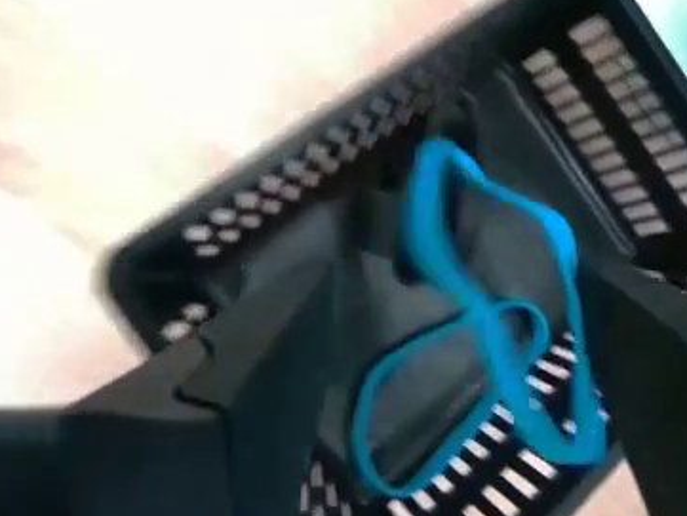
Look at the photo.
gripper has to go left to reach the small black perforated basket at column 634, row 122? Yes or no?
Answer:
No.
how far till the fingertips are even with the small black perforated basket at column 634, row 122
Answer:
9.3 cm.
